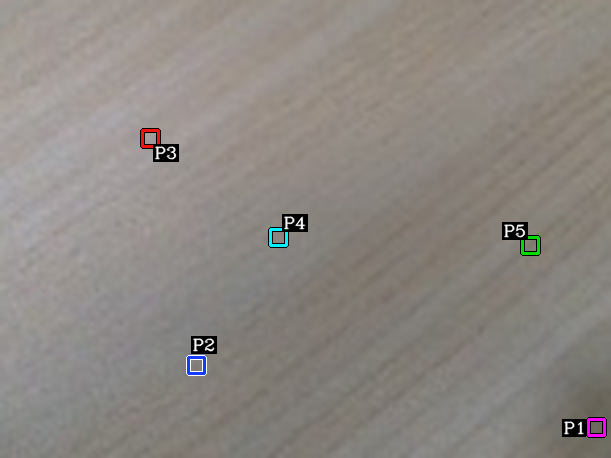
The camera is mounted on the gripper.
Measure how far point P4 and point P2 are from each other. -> 2.0 cm.
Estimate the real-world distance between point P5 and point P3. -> 5.0 cm.
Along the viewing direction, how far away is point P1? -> 10.7 cm.
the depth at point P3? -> 11.8 cm.
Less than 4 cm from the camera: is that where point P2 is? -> No.
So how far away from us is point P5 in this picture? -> 11.7 cm.
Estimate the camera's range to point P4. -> 11.3 cm.
